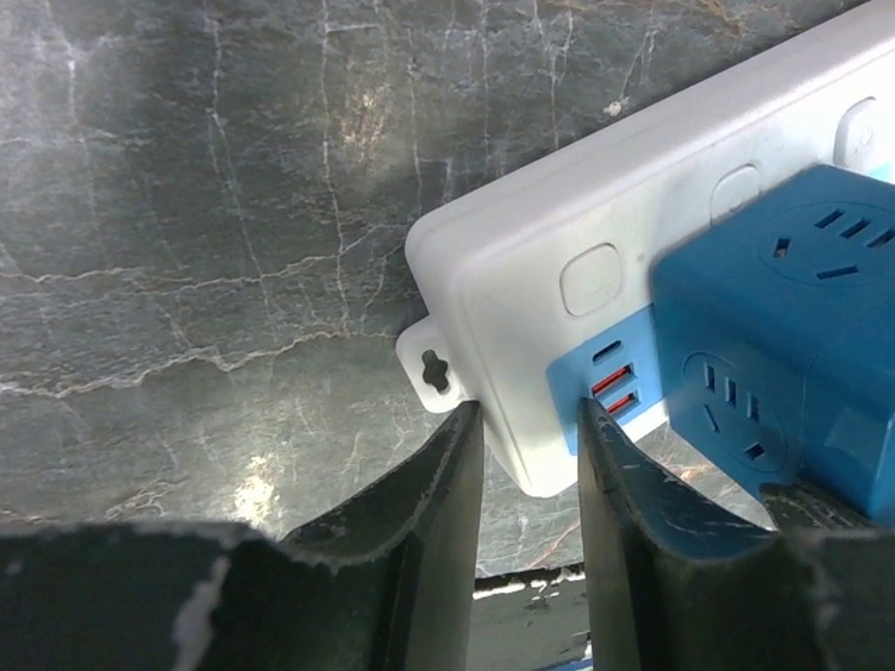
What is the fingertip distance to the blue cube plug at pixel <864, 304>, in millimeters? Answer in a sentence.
Measured at the fingertips, my distance to the blue cube plug at pixel <864, 304> is 77mm.
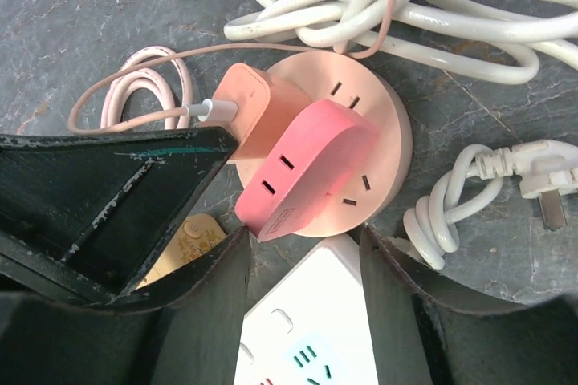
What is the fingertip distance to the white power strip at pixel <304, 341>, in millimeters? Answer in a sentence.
Measured at the fingertips, my distance to the white power strip at pixel <304, 341> is 85mm.
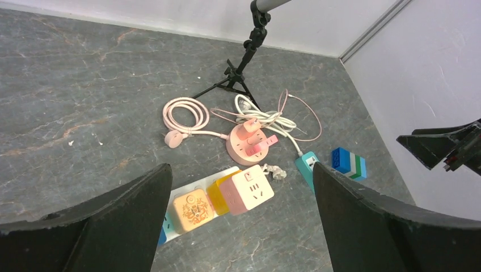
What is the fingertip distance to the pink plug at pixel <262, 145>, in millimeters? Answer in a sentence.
Measured at the fingertips, my distance to the pink plug at pixel <262, 145> is 372mm.
